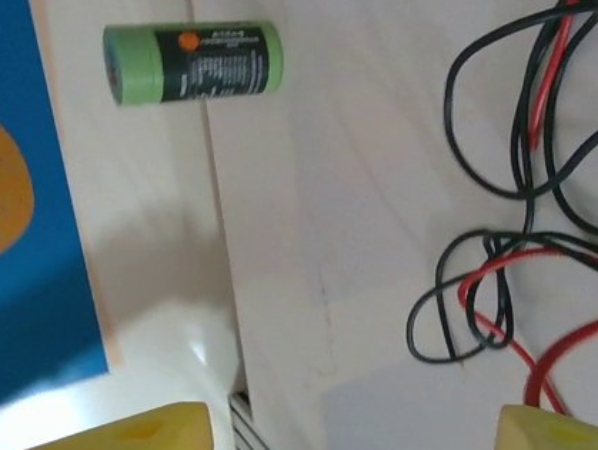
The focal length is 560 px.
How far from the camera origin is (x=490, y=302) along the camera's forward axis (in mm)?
251

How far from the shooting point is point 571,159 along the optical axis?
0.193 metres

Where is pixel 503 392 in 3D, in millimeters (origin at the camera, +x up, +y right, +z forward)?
(-79, 96, 256)

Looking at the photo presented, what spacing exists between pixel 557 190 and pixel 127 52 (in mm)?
261

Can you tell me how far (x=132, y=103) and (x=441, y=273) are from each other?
220mm

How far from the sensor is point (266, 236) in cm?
48.1

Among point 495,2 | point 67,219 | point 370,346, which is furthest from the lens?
point 67,219

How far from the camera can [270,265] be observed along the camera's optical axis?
0.485m

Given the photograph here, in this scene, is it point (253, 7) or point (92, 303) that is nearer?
point (253, 7)

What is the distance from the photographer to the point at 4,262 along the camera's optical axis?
556 millimetres

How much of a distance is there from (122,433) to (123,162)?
1.772ft

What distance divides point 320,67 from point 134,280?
36.4 cm

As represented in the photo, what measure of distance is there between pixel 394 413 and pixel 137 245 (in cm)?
36.1

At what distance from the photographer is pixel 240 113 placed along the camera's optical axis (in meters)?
0.477

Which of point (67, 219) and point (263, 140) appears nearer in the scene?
point (263, 140)

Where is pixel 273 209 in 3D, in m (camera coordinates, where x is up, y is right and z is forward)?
(0.013, -0.020, 0.456)

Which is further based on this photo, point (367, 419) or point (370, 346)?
point (367, 419)

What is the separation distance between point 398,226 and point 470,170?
0.223ft

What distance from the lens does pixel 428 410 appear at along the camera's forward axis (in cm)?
31.5

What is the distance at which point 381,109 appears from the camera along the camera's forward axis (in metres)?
0.297

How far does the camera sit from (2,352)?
22.37 inches

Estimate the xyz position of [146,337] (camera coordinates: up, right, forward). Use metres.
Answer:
(-0.124, -0.167, 0.632)

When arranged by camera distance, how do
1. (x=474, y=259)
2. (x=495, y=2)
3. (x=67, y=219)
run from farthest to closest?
(x=67, y=219) → (x=474, y=259) → (x=495, y=2)
